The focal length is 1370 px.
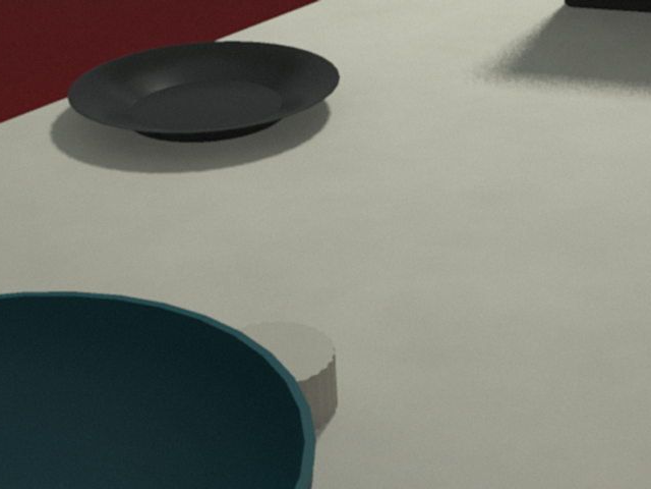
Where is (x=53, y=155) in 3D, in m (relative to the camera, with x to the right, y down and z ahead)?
(-0.145, -0.048, 0.731)

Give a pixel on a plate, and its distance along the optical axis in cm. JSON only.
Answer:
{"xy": [203, 90], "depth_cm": 80.2}

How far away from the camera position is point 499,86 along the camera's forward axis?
0.797 m

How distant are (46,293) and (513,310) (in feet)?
0.660

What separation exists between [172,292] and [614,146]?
0.848 feet

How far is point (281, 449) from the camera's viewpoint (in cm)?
39.4

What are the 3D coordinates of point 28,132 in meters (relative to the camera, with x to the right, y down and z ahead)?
(-0.165, -0.062, 0.763)

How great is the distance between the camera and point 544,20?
0.907m

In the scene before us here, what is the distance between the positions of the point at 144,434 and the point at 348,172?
279 millimetres

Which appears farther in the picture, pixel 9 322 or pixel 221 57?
pixel 221 57

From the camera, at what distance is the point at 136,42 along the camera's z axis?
2927mm

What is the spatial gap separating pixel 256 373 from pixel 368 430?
0.288 ft

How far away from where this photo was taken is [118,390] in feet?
1.461

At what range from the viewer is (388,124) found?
74.9cm

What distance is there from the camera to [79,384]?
17.67 inches

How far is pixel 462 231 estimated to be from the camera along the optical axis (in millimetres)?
625
